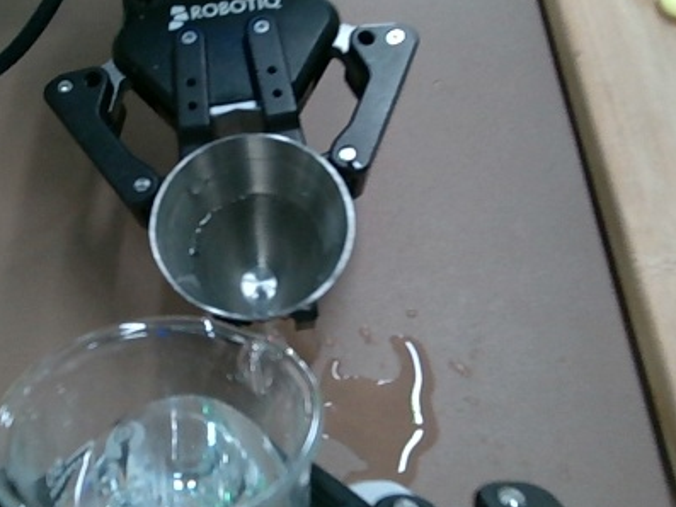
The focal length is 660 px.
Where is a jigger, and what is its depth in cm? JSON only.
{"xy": [252, 227], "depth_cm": 18.9}
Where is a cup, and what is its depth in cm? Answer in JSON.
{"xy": [154, 467], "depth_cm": 13.0}
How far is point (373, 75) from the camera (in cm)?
20.4
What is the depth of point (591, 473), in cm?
24.4
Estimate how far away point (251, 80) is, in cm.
20.1
